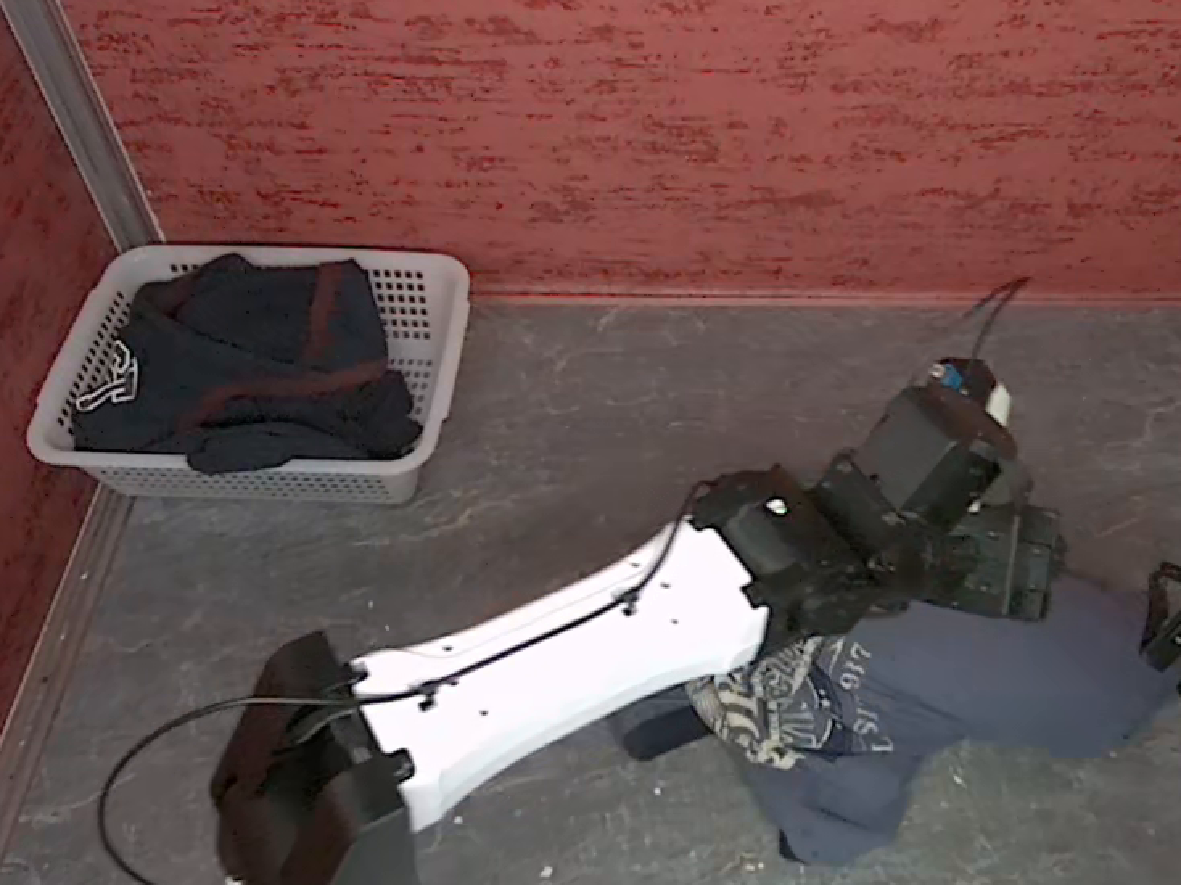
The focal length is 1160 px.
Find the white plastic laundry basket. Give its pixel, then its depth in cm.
(234, 370), 107.0 cm
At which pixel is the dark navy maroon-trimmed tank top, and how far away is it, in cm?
(234, 366), 107.5 cm
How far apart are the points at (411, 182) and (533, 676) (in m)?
0.774
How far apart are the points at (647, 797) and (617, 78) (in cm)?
62.1
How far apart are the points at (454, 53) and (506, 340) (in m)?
0.303
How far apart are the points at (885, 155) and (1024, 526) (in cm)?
54.1
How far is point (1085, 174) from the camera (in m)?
1.145
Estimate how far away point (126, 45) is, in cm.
104.1
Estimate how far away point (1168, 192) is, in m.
1.168
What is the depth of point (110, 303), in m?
1.110
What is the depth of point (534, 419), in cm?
113.8
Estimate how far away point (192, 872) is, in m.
0.861
